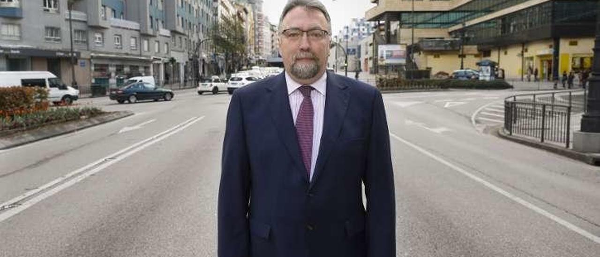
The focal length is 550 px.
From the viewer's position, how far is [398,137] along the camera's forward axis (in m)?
15.6

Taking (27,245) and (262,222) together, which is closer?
(262,222)

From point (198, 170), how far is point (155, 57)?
196 feet

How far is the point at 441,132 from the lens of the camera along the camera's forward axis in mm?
17828

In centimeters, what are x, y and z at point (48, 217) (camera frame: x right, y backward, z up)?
(-306, -668, -109)

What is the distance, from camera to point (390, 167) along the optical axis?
8.47 ft

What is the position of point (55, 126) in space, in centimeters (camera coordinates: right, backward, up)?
(-834, -1870, 6)

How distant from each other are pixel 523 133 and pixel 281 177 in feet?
50.7

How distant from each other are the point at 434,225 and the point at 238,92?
4.15 meters

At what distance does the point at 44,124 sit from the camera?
722 inches

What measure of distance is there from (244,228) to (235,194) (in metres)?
0.17

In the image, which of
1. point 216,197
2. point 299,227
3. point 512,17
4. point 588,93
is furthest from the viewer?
point 512,17

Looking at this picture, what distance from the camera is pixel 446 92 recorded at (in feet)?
147

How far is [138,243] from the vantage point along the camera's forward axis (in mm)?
5508

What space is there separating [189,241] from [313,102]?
347 centimetres

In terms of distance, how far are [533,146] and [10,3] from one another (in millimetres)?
41744

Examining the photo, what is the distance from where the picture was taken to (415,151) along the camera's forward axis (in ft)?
41.8

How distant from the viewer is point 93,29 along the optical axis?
53.1 metres

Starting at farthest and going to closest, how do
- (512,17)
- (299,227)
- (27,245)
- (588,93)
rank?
(512,17)
(588,93)
(27,245)
(299,227)

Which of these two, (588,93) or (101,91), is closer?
(588,93)

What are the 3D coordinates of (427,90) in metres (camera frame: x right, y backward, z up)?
(11.01, -47.31, 3.29)

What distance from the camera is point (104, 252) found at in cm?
524
